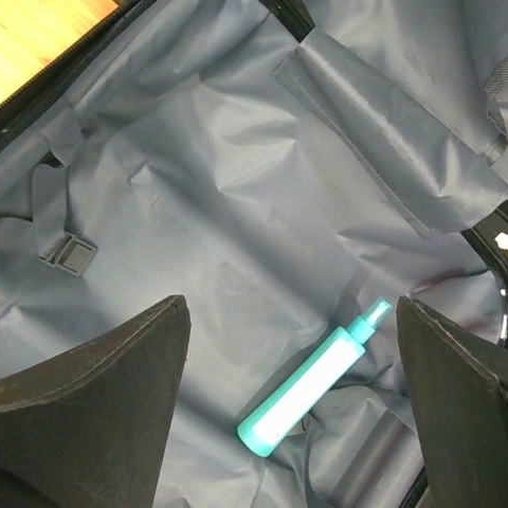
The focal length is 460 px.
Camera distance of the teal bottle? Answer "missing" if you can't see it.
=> 39.9 cm
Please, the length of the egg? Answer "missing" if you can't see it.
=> missing
